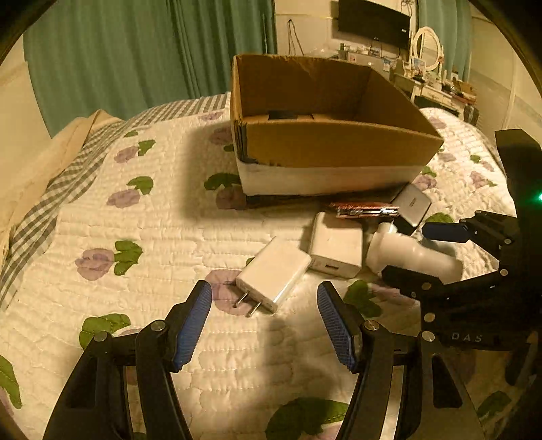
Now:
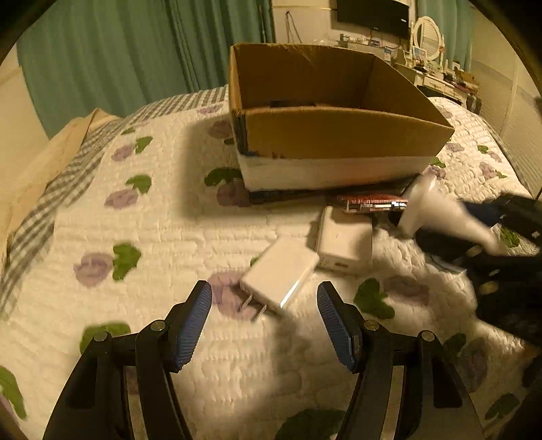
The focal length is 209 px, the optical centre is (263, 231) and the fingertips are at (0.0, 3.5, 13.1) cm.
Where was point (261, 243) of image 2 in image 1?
[256, 245]
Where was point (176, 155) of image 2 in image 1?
[177, 159]
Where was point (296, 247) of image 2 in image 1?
[289, 249]
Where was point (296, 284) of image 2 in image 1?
[289, 283]
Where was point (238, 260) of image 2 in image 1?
[234, 259]
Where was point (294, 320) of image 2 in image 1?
[287, 316]
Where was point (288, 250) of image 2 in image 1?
[282, 251]
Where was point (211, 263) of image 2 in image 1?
[209, 262]
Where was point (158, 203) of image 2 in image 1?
[159, 204]
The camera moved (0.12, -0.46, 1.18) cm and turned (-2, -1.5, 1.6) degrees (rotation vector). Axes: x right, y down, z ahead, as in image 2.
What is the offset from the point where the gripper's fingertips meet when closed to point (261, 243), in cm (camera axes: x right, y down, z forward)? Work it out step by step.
In image 1: (256, 245)
Lens distortion: small
Corrected for the turn = (256, 245) rotated by (2, 1.5, -1.6) degrees = (262, 238)
Shift in y = 238 - 243 = -5 px, too small to triangulate
Depth by eye ≈ 17.8 cm
Right of the camera = (x - centre x) · depth / focal length = (261 - 263) · 17.8 / 209 = -0.2 cm
Down from the camera = (y - centre y) · depth / focal length = (243 - 231) · 17.8 / 209 = 1.0 cm
From the fingertips = (right, down, depth) - fingertips = (-0.2, 1.0, 17.8) - (0.0, 3.5, 13.1) = (-0.2, -2.5, 4.7) cm
Between the fingers? no
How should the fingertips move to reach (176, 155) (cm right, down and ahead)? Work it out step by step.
In image 1: (177, 159)
Lens distortion: too large to triangulate
Depth by eye ≈ 24.0 cm
Right of the camera ≈ -11.2 cm
Down from the camera ≈ -9.8 cm
From the fingertips = (right, down, depth) - fingertips = (-11.2, -9.8, 24.0) - (0.0, 3.5, 13.1) = (-11.2, -13.3, 10.9) cm
Between the fingers? no
